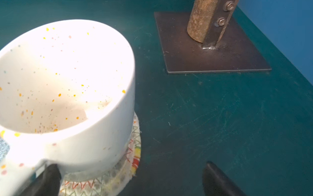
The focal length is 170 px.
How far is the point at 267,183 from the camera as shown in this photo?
0.187 metres

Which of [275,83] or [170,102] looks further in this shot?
[275,83]

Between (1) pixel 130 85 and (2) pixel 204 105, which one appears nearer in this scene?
(1) pixel 130 85

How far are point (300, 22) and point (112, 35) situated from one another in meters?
0.318

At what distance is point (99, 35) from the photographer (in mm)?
118

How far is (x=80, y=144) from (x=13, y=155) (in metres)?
0.032

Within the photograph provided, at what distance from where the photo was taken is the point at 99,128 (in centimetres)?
8.0

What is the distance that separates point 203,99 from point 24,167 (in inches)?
7.95

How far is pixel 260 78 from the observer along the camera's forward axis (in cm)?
26.8

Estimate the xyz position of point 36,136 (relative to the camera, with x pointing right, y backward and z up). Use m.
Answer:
(-0.053, -0.067, -0.016)

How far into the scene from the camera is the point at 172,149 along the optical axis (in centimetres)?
18.7

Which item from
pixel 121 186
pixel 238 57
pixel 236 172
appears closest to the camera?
pixel 121 186

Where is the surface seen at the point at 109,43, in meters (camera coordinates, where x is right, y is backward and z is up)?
(-0.035, -0.117, 0.037)

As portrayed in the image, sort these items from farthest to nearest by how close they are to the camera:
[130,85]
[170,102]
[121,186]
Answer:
[170,102]
[121,186]
[130,85]

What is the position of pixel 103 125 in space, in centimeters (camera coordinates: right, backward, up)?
(-2.7, -8.2, -1.3)

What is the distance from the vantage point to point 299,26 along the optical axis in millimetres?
299

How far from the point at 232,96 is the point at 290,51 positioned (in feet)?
0.478

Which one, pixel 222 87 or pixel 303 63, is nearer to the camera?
pixel 222 87

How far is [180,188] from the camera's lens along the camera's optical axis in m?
0.168

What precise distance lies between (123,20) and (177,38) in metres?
0.111

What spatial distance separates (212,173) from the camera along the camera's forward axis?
9.3 centimetres

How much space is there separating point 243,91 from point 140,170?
0.168m

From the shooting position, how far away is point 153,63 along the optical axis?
0.840 ft
